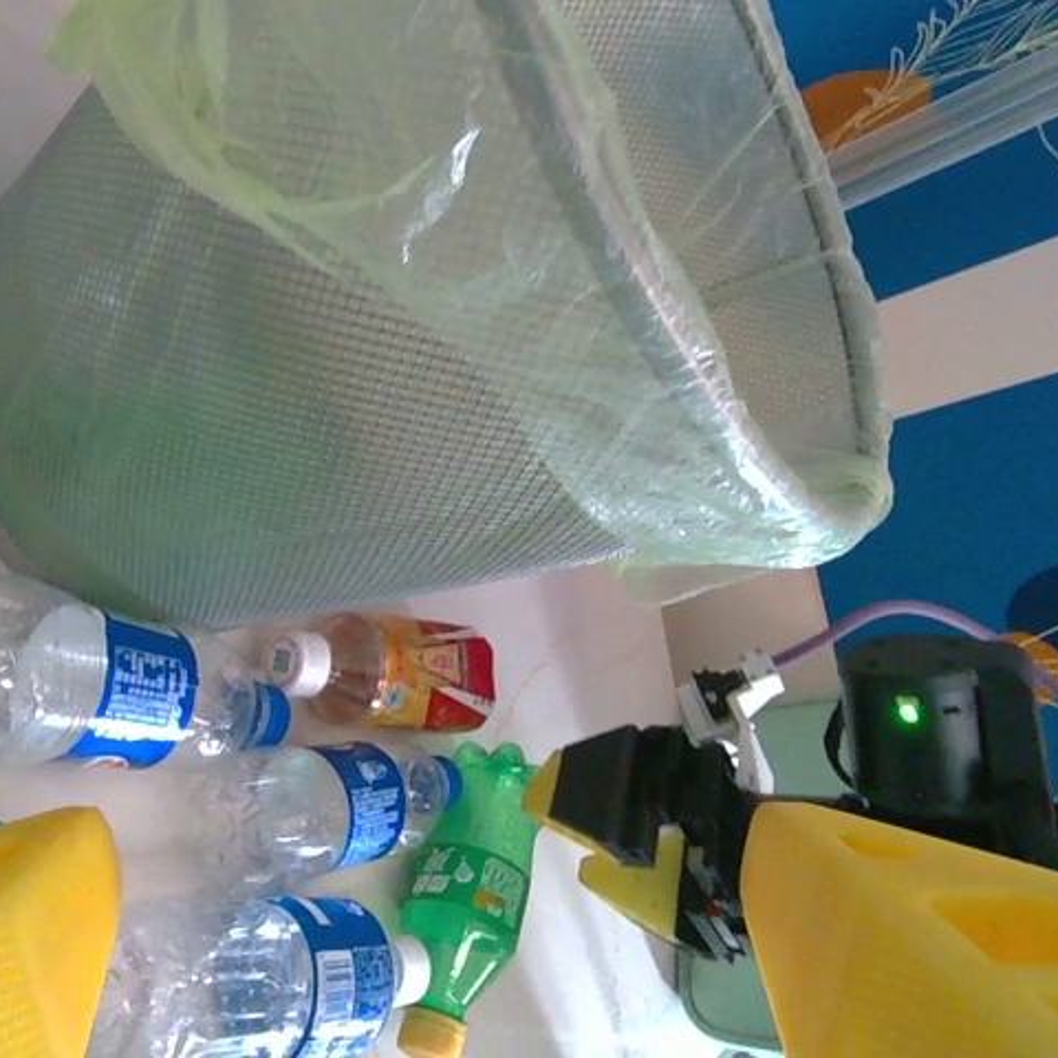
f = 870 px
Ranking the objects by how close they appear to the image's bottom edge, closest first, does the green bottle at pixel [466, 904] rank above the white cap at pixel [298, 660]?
Yes.
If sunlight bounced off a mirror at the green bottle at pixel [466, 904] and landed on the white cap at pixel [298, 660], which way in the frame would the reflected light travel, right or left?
Left.
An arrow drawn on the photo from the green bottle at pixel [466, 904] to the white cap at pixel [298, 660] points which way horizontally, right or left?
Left.
